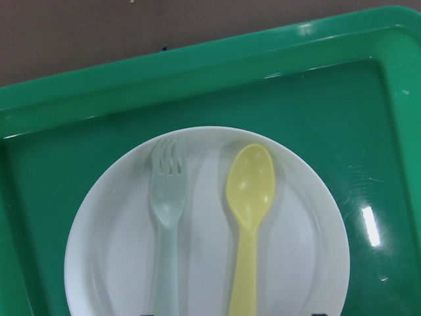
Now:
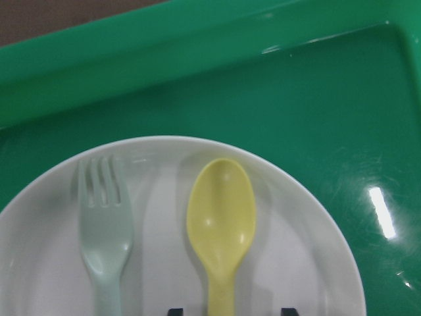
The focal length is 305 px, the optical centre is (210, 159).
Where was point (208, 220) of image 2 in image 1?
[242, 185]
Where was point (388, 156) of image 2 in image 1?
[369, 151]
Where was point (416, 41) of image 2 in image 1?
[392, 69]
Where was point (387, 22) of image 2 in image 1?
[370, 56]
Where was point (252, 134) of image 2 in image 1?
[273, 130]
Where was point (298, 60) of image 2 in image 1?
[308, 80]
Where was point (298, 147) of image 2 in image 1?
[305, 141]
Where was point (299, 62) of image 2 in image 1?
[308, 82]
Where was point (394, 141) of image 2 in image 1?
[373, 141]
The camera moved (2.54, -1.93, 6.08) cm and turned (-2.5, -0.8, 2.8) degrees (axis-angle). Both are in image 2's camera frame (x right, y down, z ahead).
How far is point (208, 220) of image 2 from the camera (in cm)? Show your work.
Same point in image 1: (242, 185)
Lens distortion: small
With the camera's turn undone = (242, 185) rotated by (2.5, 0.8, -2.8) degrees = (247, 170)
Shift in y = 170 - 220 = -50 px
Pixels from centre = 170 - 159 = 11 px
Depth = (focal length * move down - pixels from centre * move ahead) / shift = (305 * (-1.93) - 11 * 6.08) / (-50) = (-588.65 - 66.88) / (-50) = -655.53 / (-50) = 13.1 cm
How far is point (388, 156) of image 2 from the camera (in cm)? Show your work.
Same point in image 1: (369, 151)
Lens distortion: small
With the camera's turn undone = (369, 151) rotated by (2.5, 0.8, -2.8) degrees = (374, 130)
Shift in y = 130 - 156 = -26 px
Pixels from centre = 130 - 159 = -29 px
Depth = (focal length * move down - pixels from centre * move ahead) / shift = (305 * (-1.93) - (-29) * 6.08) / (-26) = (-588.65 - (-176.32)) / (-26) = -412.33 / (-26) = 15.9 cm
